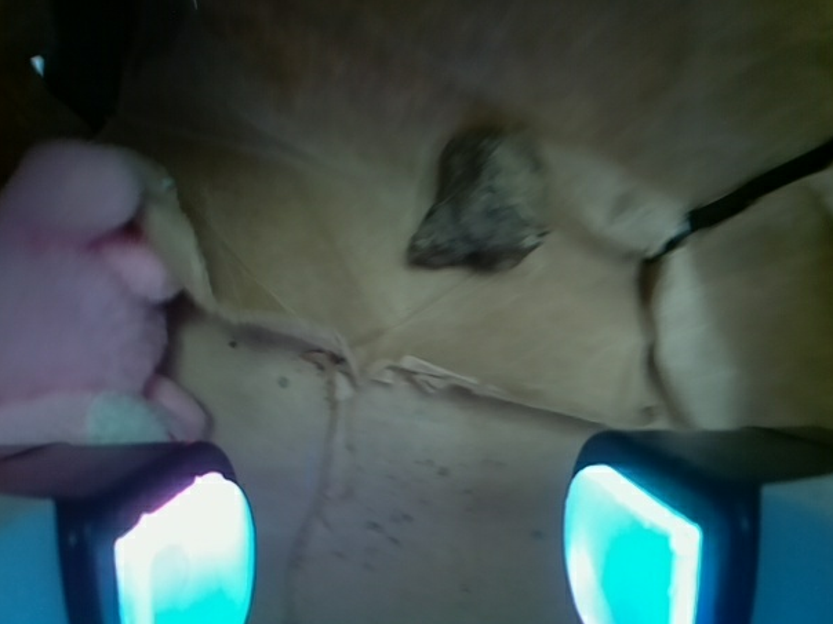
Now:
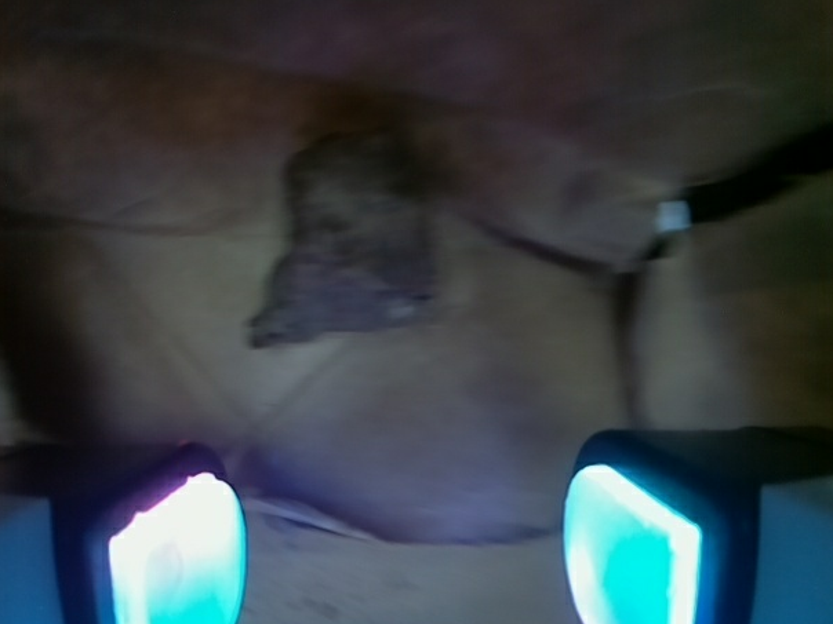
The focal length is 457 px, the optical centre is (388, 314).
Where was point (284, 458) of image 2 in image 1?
[419, 345]
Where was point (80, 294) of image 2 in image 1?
[281, 201]
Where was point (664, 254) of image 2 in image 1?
[675, 247]
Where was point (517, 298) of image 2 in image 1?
[574, 272]
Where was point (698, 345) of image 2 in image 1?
[695, 311]
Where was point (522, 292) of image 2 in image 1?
[576, 269]
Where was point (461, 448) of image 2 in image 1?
[546, 354]
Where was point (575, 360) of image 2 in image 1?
[613, 318]
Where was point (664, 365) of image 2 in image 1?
[671, 327]
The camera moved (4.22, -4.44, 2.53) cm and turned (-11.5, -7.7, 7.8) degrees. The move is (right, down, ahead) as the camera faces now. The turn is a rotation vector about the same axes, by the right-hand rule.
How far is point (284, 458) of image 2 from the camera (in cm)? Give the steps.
Same point in image 1: (419, 345)
Lens distortion: small
Without the rotation = (419, 345) rotated by (11.5, 7.7, -7.8) degrees = (480, 244)
Disparity in y = 244 - 458 = -214 px
Pixels from centre = 244 - 314 = -70 px
Depth = (focal length * move down - pixels from centre * move ahead) / disparity = (457 * (-4.44) - (-70) * 2.53) / (-214) = (-2029.08 - (-177.1)) / (-214) = -1851.98 / (-214) = 8.7 cm
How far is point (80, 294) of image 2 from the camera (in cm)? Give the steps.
Same point in image 1: (281, 201)
Lens distortion: too large to triangulate
Depth ≈ 8.5 cm
